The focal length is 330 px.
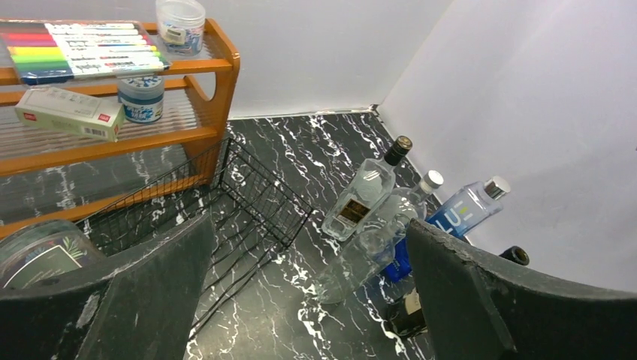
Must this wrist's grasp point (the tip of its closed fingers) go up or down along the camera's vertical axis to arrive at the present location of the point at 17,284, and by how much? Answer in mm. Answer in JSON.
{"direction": "down", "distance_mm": 77}

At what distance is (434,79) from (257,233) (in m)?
0.676

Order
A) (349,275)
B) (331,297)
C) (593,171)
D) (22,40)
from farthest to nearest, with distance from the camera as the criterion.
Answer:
(593,171) > (331,297) > (349,275) > (22,40)

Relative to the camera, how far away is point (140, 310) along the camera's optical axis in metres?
0.087

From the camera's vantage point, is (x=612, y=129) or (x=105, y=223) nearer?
(x=105, y=223)

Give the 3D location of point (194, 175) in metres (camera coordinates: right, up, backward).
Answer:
(-0.241, 0.015, -0.661)

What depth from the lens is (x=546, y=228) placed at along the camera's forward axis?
0.748 meters

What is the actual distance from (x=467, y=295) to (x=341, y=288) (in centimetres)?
49.7

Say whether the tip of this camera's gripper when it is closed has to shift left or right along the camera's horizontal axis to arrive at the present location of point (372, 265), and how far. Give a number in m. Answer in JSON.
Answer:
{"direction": "right", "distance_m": 0.093}

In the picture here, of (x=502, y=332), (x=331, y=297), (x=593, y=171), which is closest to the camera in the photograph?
(x=502, y=332)

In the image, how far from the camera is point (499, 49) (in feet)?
2.546

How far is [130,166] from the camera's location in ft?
2.075

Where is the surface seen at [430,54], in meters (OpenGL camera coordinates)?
(0.342, 0.373, -0.934)

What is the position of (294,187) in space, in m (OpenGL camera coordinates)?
(-0.043, -0.009, -0.757)

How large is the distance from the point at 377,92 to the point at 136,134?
0.771m

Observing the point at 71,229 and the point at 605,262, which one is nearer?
the point at 71,229

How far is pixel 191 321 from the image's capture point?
0.408 feet

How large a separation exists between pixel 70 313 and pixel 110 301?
13 millimetres

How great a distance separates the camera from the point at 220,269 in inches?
22.69

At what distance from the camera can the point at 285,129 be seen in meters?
0.869

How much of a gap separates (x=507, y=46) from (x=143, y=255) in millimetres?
910

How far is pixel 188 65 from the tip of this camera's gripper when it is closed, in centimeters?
36.5

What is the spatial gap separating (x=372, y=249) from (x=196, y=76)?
0.528m

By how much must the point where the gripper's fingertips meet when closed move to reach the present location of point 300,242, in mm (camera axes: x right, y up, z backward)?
(-23, -105, -522)

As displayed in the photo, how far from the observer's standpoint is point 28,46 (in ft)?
1.073

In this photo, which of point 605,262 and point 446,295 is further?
point 605,262

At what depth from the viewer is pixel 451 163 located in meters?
0.930
